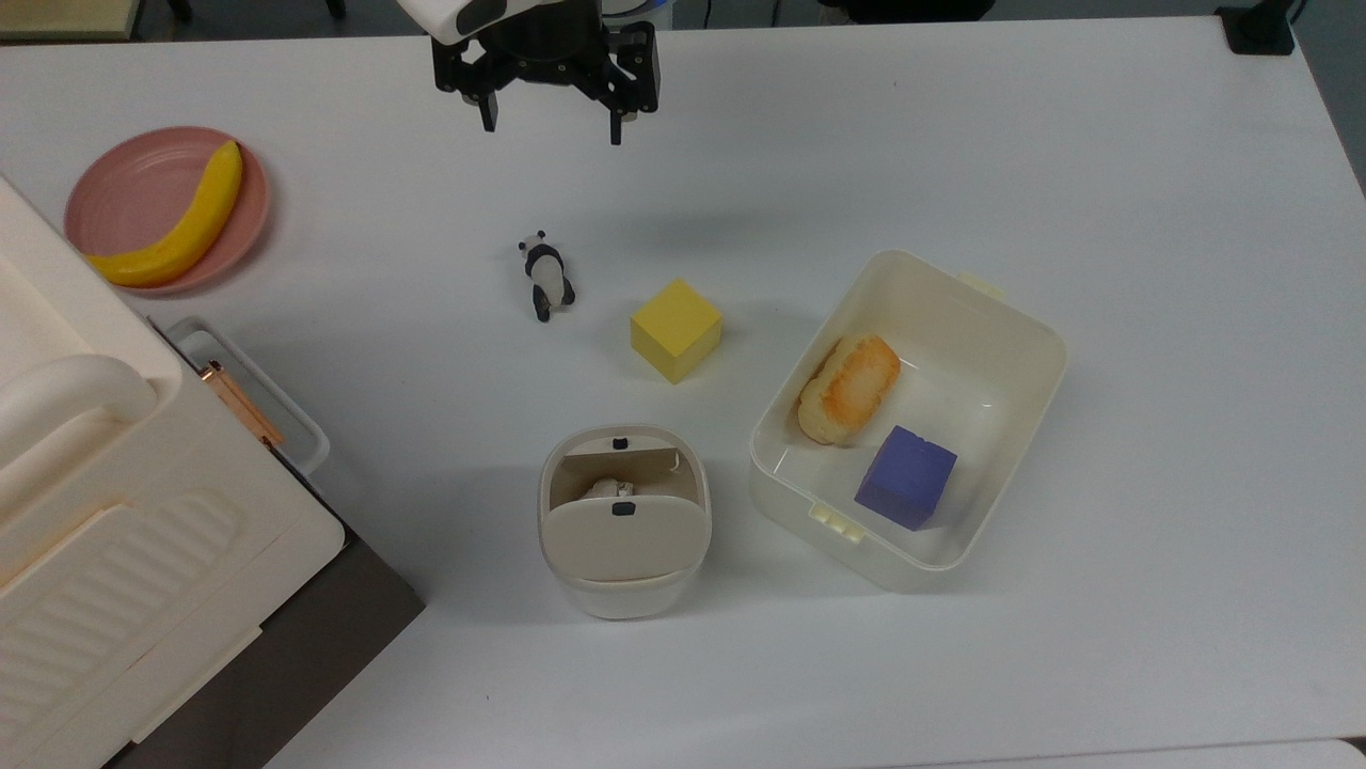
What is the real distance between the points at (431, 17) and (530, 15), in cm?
7.0
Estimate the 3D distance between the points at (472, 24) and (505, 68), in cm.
10.9
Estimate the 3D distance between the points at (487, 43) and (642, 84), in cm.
10.4
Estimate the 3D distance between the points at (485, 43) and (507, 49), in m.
0.040
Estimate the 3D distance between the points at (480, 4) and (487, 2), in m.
0.004
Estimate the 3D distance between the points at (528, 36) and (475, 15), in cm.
5.8
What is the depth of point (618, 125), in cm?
68.7
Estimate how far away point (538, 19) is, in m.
0.553
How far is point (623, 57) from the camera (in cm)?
62.3
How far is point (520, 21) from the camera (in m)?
0.555
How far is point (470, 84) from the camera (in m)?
0.657
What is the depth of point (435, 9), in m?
0.498
